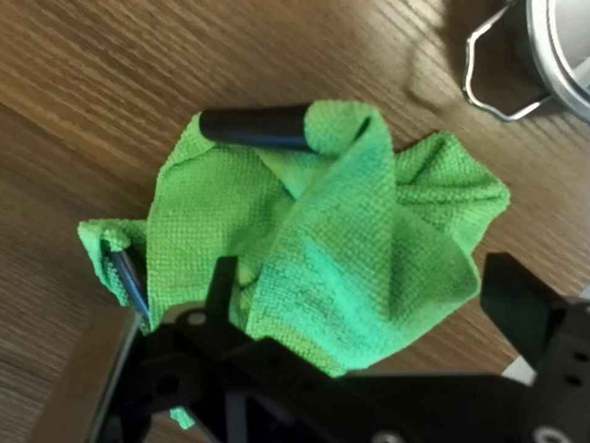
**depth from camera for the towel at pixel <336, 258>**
13.5 cm

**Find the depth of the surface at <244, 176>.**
16.5 cm

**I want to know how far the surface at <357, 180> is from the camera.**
12.8 cm

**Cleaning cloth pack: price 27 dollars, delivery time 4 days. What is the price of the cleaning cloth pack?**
27 dollars

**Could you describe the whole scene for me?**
A bunched-up green cloth sits on a brown wood-grain surface, with smooth black pieces of something poking out from its folds. At the top right is part of a round metal container with a wire clasp or handle. Black gripper parts reach in along the bottom and right edges.

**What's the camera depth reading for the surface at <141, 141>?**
17.4 cm

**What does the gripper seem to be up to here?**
It seems to be reaching for the crumpled green cloth.

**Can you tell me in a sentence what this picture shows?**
A crumpled green cloth lies on a brown wood-grain surface, partly covering a dark object, with black gripper parts in the foreground.

